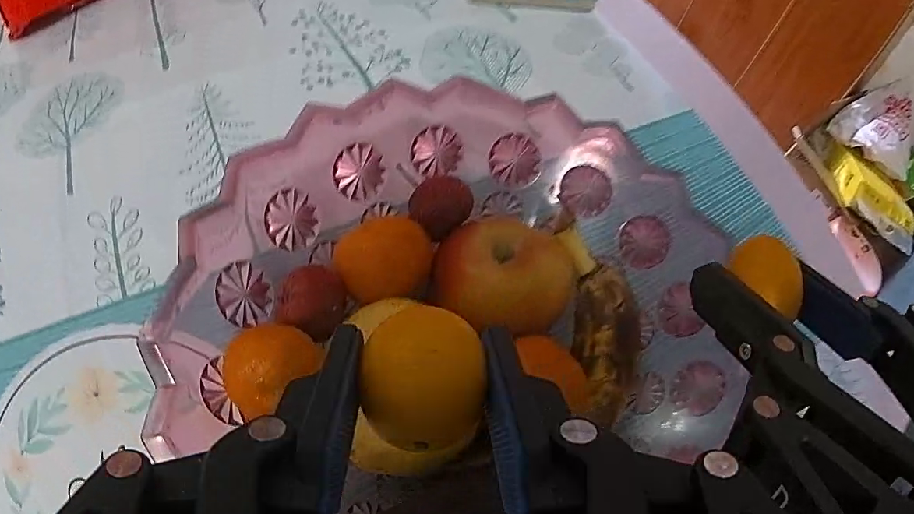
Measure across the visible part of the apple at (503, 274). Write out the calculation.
Actual size ≈ 6.5 cm
Edges: (434, 263), (577, 286)
Size in pixels = √((577 − 434)² + (286 − 263)²) = 145 px
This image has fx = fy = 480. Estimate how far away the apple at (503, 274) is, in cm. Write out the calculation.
Depth = focal length × actual size / size in pixels = 480 × 6.5 / 145 = 21.5 cm
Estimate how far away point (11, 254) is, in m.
0.228
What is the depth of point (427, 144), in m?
0.249
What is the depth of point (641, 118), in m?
0.356
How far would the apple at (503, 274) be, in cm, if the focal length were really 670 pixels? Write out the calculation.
Depth = focal length × actual size / size in pixels = 670 × 6.5 / 145 = 30.0 cm
